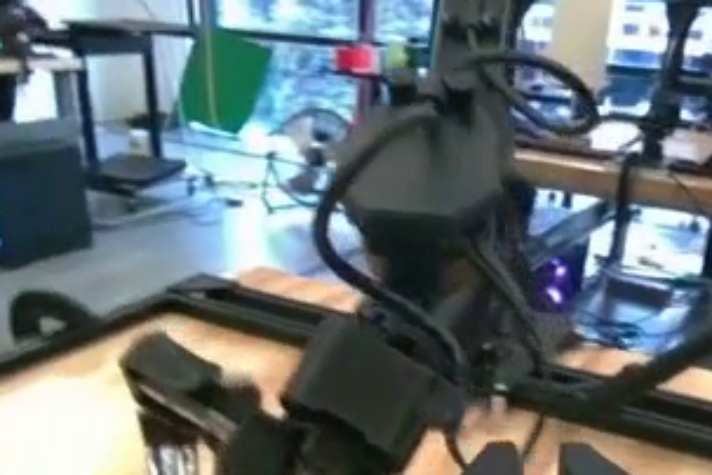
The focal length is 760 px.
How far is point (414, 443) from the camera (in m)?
0.319
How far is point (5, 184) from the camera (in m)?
3.298
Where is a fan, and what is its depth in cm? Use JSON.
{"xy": [309, 132], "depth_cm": 446.2}
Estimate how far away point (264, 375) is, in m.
0.750
